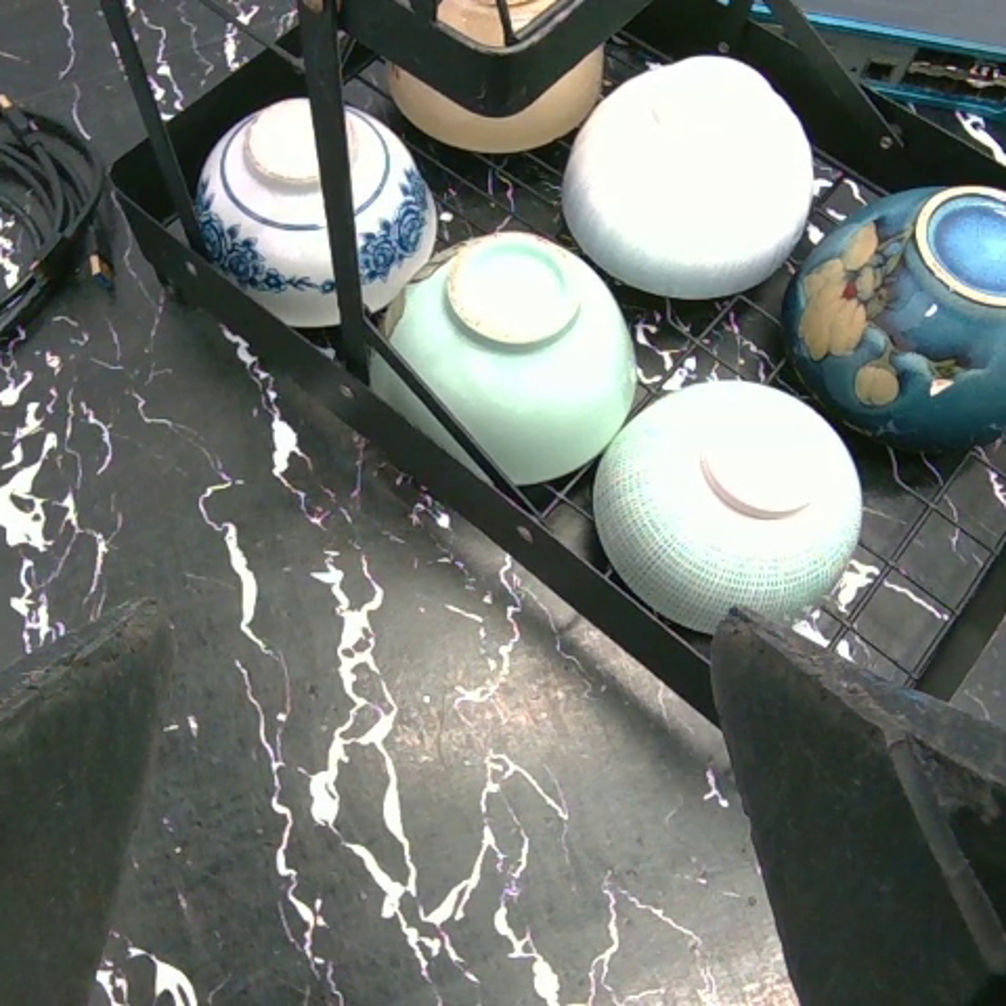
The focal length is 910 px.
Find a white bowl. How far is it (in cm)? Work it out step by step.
Pixel: (690, 177)
Edges: (606, 97), (777, 267)
Apparent span = √((777 − 606)² + (267 − 97)²) = 241 px
Physical span ≈ 11.1 cm
Distance from the camera = focal length × physical span ÷ apparent span = 910 × 11.1 ÷ 241 = 41.9 cm
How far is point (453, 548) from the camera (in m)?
0.411
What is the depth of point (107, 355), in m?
0.446
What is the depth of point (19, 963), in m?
0.098
